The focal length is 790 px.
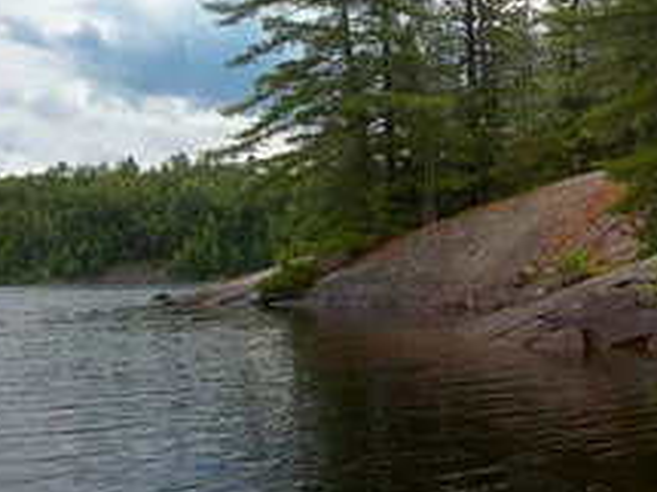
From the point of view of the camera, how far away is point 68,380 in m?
16.0

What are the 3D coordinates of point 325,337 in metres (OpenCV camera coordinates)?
(0.13, 2.31, 21.26)

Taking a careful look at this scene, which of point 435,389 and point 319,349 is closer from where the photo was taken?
point 435,389

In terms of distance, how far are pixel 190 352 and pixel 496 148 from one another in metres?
19.3

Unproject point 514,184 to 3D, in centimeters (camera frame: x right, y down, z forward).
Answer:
(821, -266, 3376)

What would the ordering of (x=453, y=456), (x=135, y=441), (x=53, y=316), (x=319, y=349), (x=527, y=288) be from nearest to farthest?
(x=453, y=456)
(x=135, y=441)
(x=319, y=349)
(x=527, y=288)
(x=53, y=316)

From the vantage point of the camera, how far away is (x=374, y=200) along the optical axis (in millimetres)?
32684

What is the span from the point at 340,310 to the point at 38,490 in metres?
23.7

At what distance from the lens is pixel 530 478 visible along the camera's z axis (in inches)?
274

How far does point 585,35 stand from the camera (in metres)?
19.8

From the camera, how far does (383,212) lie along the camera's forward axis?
107 feet

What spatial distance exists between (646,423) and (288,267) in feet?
88.3

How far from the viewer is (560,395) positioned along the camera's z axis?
10626 mm

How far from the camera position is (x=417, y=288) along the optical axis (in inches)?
1164

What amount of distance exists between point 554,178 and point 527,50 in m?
6.37

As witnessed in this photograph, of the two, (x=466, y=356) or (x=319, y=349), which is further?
(x=319, y=349)

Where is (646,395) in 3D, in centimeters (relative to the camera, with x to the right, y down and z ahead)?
(419, 200, 996)

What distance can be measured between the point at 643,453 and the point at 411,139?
25562 millimetres

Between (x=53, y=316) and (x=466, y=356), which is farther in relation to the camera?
(x=53, y=316)

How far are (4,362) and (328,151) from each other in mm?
15974

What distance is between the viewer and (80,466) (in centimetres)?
922

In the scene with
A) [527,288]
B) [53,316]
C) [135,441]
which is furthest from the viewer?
[53,316]

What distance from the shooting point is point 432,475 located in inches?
296
